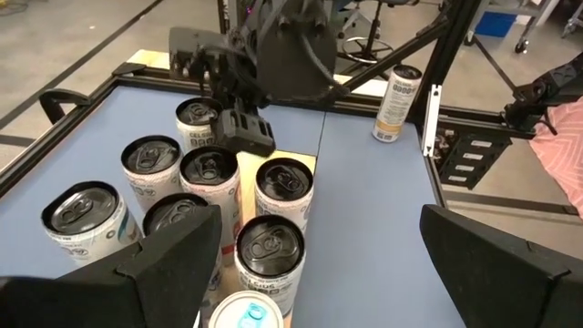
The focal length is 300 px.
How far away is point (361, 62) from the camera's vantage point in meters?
2.71

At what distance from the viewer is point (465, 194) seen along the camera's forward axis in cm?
178.9

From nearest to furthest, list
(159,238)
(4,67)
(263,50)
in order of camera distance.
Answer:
1. (159,238)
2. (263,50)
3. (4,67)

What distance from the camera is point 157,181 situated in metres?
0.27

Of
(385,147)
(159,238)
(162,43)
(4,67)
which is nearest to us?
(159,238)

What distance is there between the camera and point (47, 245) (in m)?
0.41

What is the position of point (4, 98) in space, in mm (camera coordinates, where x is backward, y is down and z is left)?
(-1887, -435, 1876)

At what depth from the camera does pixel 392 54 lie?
2.067 feet

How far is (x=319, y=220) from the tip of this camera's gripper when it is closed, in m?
0.39

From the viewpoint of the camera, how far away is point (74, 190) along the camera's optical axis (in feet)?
0.80

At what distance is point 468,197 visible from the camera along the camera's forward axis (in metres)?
1.78

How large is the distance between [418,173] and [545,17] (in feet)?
15.75

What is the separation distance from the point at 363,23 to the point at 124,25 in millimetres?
2527

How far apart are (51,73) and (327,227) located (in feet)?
8.54

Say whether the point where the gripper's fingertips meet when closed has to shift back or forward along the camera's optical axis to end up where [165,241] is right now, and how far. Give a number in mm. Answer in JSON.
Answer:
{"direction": "back", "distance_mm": 36}

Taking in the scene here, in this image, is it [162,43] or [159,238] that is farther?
[162,43]

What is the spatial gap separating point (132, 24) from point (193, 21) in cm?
59.0

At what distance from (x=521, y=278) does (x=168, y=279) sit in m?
0.08

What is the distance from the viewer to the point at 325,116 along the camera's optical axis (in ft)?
2.31

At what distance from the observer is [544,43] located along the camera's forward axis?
144.92 inches

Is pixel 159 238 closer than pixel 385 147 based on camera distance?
Yes

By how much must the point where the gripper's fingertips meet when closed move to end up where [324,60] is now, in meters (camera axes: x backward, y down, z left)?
(-0.118, -0.101, -0.013)

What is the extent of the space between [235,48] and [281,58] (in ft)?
0.26

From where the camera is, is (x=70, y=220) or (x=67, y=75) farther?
(x=67, y=75)

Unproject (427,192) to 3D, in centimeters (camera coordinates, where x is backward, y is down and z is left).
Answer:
(-55.6, 5.0, -25.3)

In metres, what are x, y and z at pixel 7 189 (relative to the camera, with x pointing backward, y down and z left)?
(-0.472, 0.039, 0.464)

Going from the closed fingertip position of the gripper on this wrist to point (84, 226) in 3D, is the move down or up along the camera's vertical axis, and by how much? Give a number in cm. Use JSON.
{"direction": "down", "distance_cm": 2.8}
